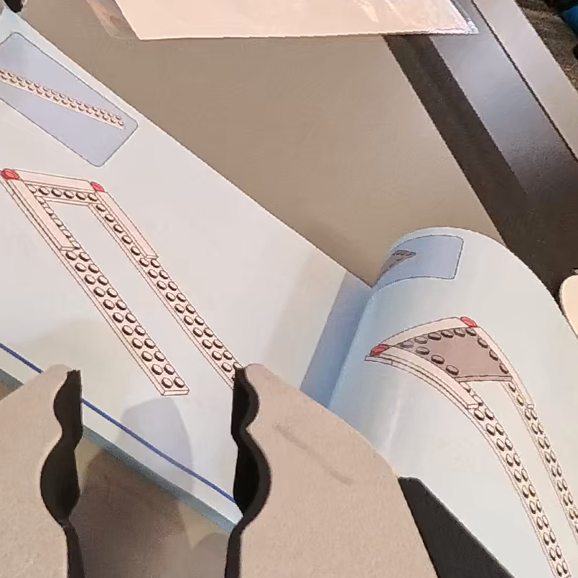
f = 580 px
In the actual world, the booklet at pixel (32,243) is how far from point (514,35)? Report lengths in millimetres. 441 millimetres
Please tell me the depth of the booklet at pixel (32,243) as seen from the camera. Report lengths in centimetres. 17.8 centimetres
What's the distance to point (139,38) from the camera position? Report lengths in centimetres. 27.4 centimetres
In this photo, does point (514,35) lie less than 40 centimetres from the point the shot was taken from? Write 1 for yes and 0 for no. 0
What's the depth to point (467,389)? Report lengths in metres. 0.178 metres
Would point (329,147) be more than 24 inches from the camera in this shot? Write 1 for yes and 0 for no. 0
